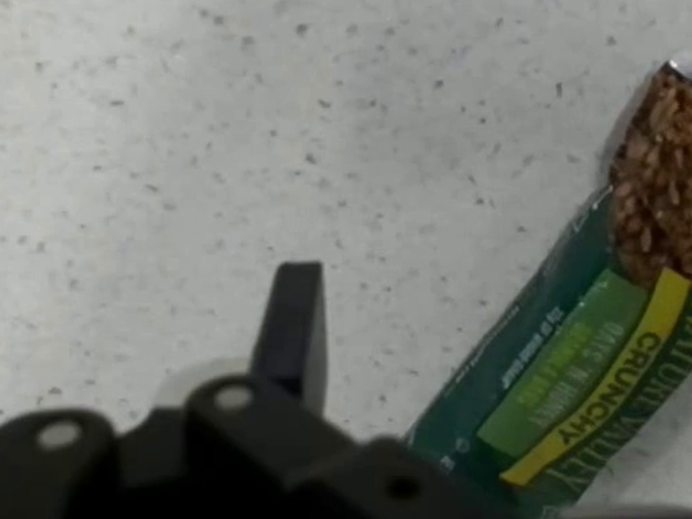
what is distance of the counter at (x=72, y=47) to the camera Approximately 20.8 centimetres.
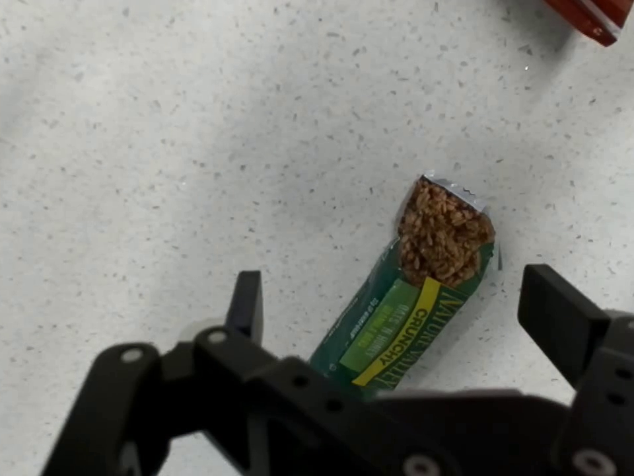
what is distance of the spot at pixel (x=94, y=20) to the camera Approximately 17.8 centimetres.
